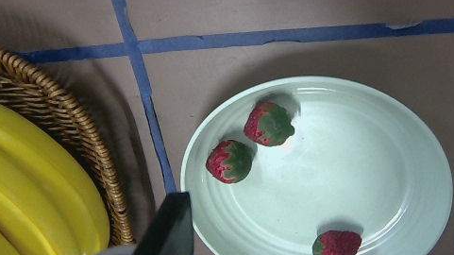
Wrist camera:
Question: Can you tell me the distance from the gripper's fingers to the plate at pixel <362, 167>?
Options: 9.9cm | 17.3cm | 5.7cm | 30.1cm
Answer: 17.3cm

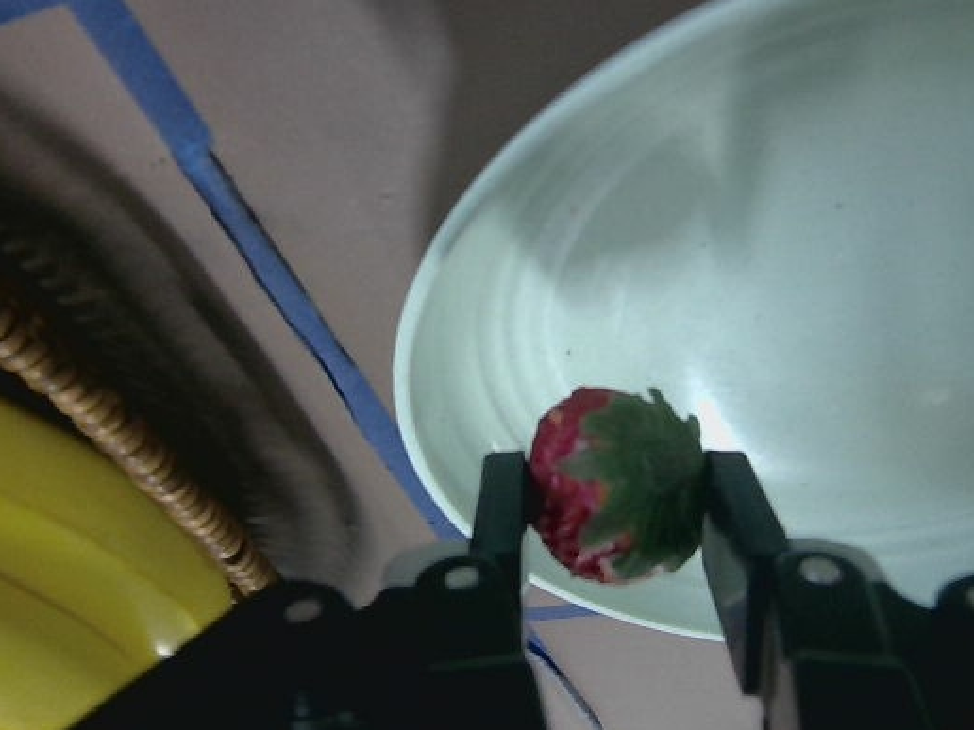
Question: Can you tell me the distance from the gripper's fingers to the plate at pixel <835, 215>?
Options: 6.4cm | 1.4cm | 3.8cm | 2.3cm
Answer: 6.4cm

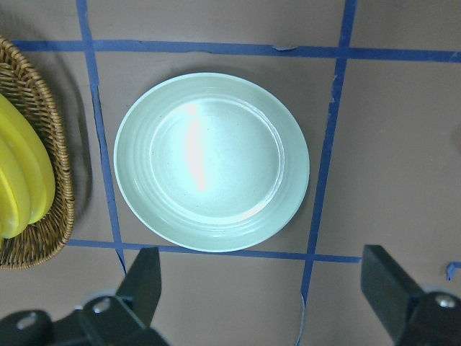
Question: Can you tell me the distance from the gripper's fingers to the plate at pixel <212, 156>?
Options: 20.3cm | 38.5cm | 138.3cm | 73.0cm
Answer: 20.3cm

